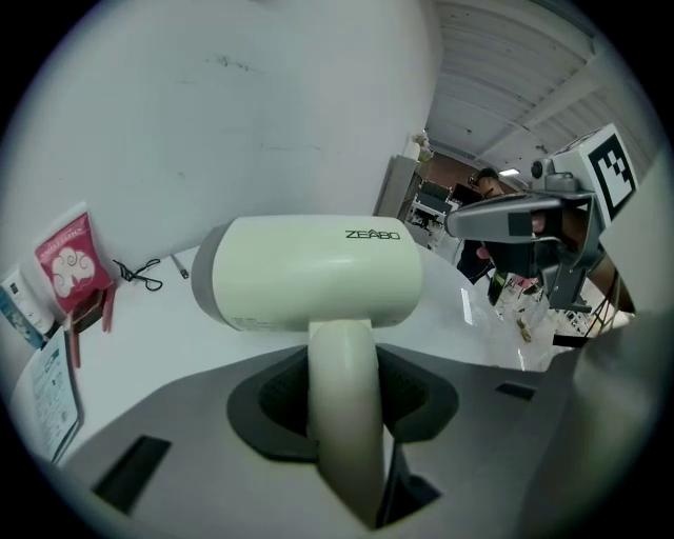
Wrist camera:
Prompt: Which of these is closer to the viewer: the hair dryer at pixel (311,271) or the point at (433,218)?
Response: the hair dryer at pixel (311,271)

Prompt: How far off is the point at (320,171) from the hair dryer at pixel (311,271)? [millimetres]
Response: 464 mm

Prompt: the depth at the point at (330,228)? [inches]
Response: 3.1 in

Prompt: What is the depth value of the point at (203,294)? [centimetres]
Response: 7.0 cm

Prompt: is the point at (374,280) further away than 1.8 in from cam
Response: yes

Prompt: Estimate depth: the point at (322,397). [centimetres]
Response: 6.3 cm

